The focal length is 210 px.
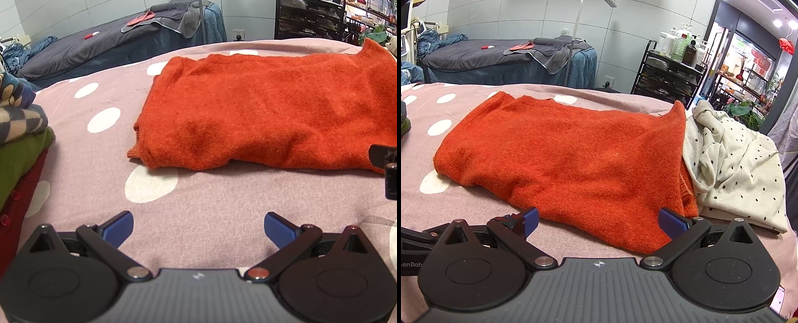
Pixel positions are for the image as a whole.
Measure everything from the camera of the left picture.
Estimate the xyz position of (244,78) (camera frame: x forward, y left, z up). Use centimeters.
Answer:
(28.8, -7.1, 12.6)

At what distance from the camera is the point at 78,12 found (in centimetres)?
138.5

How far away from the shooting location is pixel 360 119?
21.9cm

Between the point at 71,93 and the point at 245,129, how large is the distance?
0.52 meters

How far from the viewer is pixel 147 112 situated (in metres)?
0.29

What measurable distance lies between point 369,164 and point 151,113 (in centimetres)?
30.2

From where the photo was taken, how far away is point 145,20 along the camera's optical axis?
76.4cm

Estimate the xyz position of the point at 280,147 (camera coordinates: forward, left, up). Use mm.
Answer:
(220, -93, 17)

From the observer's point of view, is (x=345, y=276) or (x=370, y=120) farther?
(x=370, y=120)

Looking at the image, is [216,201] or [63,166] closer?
[216,201]

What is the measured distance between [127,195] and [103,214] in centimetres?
4.0

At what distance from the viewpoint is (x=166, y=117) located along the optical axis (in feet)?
0.90

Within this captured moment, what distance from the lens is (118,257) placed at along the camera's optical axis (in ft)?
0.22

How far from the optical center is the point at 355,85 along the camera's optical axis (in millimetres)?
242

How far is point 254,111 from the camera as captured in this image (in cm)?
24.4

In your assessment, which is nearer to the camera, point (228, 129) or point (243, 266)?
point (243, 266)

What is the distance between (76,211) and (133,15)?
1652 millimetres
